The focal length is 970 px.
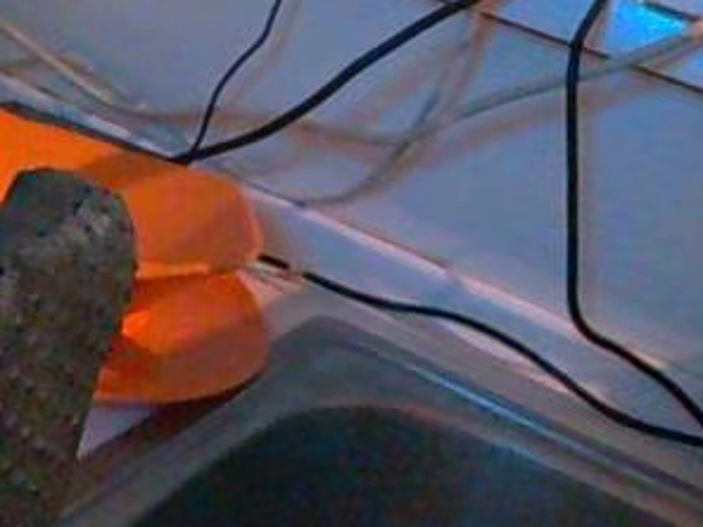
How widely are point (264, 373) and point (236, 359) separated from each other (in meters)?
0.021

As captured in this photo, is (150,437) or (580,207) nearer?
(150,437)

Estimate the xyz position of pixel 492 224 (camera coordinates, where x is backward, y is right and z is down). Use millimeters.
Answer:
(-582, 85, -25)

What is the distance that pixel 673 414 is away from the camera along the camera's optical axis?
555 mm

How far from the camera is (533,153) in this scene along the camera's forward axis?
0.557 meters

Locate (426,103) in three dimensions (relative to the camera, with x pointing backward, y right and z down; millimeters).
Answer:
(-569, 44, -97)

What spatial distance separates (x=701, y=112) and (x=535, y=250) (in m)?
0.126

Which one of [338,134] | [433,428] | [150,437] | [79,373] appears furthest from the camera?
[338,134]

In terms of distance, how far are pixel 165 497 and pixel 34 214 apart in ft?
1.018

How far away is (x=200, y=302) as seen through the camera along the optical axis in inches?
19.96

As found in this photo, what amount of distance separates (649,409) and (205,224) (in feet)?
0.897

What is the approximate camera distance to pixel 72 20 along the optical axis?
661 millimetres

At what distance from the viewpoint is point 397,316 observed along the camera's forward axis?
1.971 feet

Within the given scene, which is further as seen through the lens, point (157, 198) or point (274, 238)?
point (274, 238)

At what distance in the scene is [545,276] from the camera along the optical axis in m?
0.579

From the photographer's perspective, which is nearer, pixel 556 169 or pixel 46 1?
pixel 556 169

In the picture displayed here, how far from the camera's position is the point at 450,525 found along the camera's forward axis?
518mm

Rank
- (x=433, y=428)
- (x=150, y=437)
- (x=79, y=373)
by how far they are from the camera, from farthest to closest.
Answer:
(x=433, y=428)
(x=150, y=437)
(x=79, y=373)

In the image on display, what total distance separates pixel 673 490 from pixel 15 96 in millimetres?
502

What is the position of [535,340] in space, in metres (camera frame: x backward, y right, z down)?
(-0.583, 0.109, 0.045)

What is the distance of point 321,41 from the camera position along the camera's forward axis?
590 millimetres

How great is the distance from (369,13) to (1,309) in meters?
0.528

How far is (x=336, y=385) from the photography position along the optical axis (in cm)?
50.5
